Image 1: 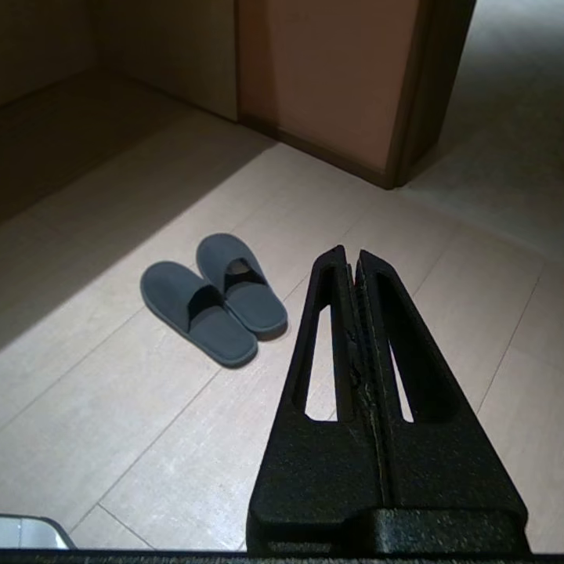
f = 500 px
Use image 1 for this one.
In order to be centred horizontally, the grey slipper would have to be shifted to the right.
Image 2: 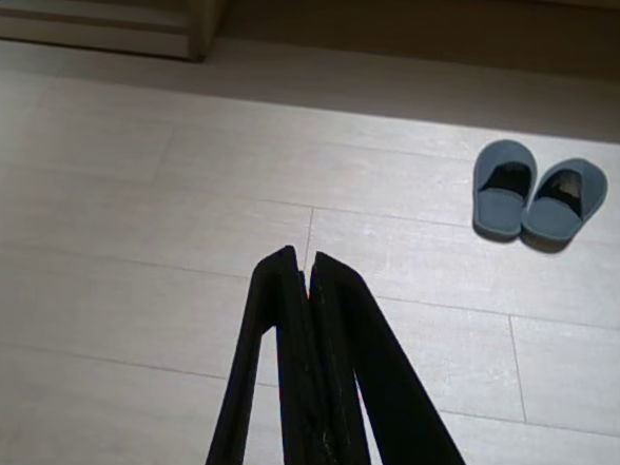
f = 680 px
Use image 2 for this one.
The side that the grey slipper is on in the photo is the right.
